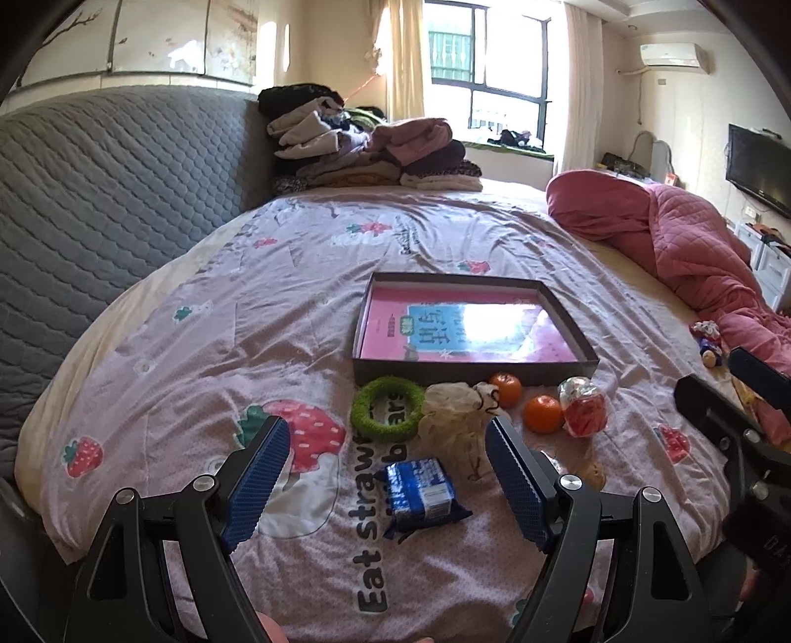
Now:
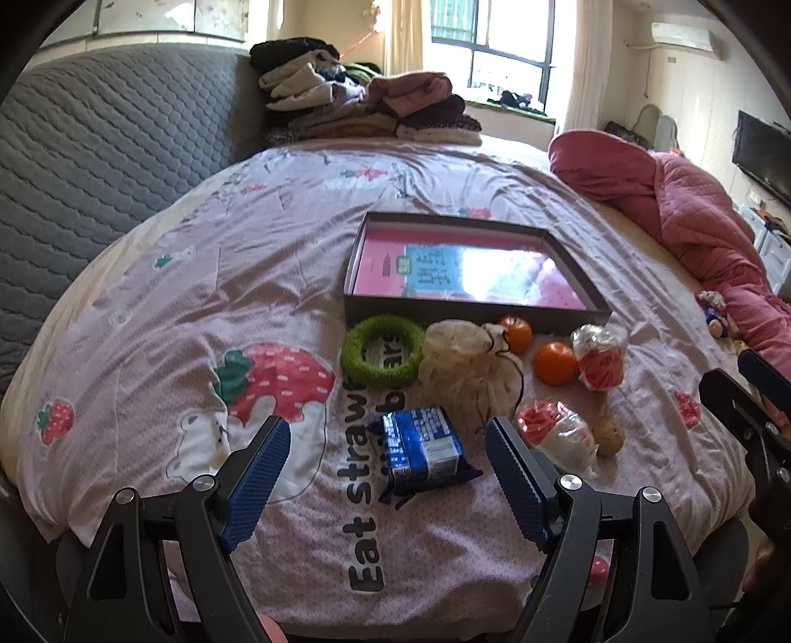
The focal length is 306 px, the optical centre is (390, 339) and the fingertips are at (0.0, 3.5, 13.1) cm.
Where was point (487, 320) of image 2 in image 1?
[480, 378]
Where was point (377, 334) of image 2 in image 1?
[383, 393]
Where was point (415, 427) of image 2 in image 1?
[414, 475]
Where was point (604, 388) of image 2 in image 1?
[588, 434]
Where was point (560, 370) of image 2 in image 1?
[547, 420]
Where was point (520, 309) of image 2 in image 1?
[512, 366]
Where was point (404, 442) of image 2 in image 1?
[405, 488]
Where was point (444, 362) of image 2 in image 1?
[440, 420]
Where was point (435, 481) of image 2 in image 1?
[431, 520]
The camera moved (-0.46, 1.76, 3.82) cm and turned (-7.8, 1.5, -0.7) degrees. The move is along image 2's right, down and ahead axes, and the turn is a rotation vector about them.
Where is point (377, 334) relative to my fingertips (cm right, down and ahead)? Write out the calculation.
Same point in image 1: (383, 393)
Lens distortion: small
Without the rotation = (383, 393) rotated by (7.8, -1.5, 0.7) degrees = (375, 351)
Shift in y = 351 - 334 = 17 px
Pixels from centre = 351 - 339 = 12 px
Depth = (focal length * move down - pixels from centre * move ahead) / shift = (306 * 1.76 - 12 * 3.82) / 17 = (538.56 - 45.84) / 17 = 492.72 / 17 = 29.0 cm
Right of the camera = (x - centre x) * depth / focal length = (377 - 390) * 29.0 / 306 = -1.2 cm
Down from the camera = (y - centre y) * depth / focal length = (334 - 339) * 29.0 / 306 = -0.5 cm
From the fingertips = (right, down, depth) - fingertips = (-1.2, -0.5, 29.0) - (0.0, 3.5, 13.1) = (-1.2, -4.0, 15.9) cm
Between the fingers? no
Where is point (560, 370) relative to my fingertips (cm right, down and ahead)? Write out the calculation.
Same point in image 1: (547, 420)
Lens distortion: large, but it has little effect on this depth
Without the rotation = (547, 420) rotated by (7.8, -1.5, 0.7) degrees = (532, 378)
Shift in x = 532 - 560 = -28 px
Pixels from centre = 532 - 390 = 142 px
Depth = (focal length * move right - pixels from centre * move ahead) / shift = (306 * (-0.46) - 142 * 3.82) / (-28) = (-140.76 - 542.44) / (-28) = -683.2 / (-28) = 24.4 cm
Right of the camera ~ 15.3 cm
Down from the camera ~ 2.8 cm
From the fingertips = (right, down, depth) - fingertips = (15.3, 2.8, 24.4) - (0.0, 3.5, 13.1) = (15.3, -0.7, 11.3) cm
Between the fingers? no
